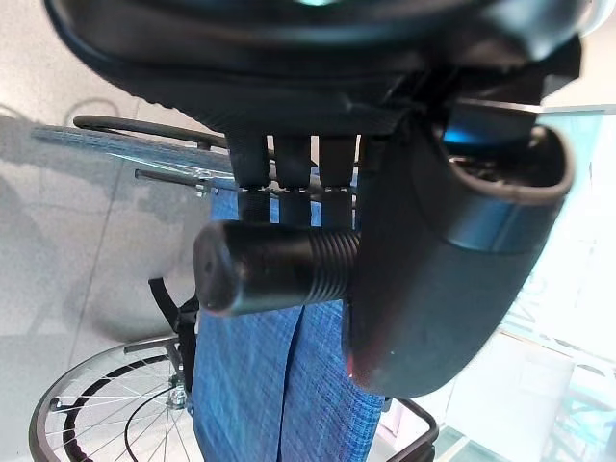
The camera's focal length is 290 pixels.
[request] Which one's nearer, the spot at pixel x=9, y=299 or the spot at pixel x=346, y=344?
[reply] The spot at pixel x=346, y=344
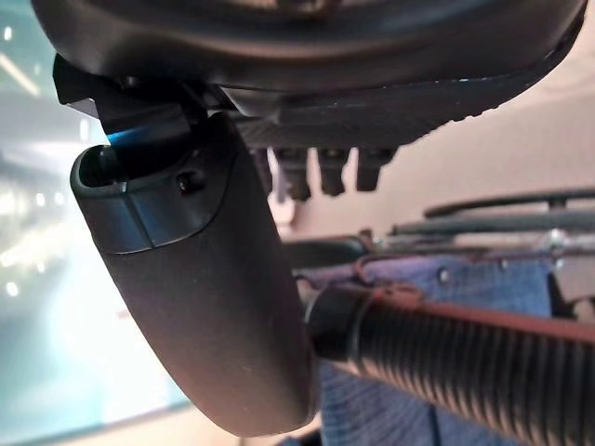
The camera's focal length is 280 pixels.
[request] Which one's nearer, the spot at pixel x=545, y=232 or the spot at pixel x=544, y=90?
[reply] The spot at pixel x=545, y=232
